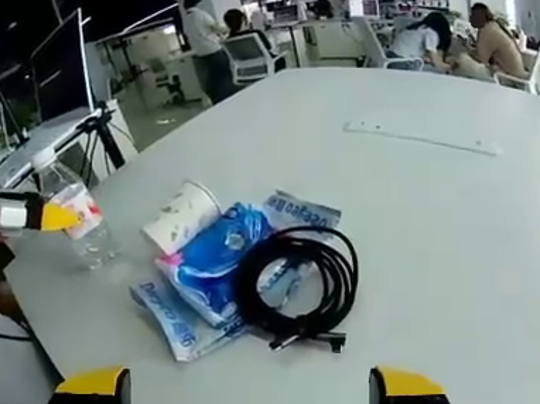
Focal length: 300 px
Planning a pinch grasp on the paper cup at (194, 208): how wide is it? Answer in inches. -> 1.8 in, roughly.
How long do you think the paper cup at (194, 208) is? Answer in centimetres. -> I'd say 8.7 cm.
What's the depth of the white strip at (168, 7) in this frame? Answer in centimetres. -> About 397.4 cm from the camera.
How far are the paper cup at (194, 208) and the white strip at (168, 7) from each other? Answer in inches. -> approx 219.1 in
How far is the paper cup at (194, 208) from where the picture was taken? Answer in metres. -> Estimated at 0.324 m.
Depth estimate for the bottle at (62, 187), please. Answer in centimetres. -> 29.6 cm, roughly.
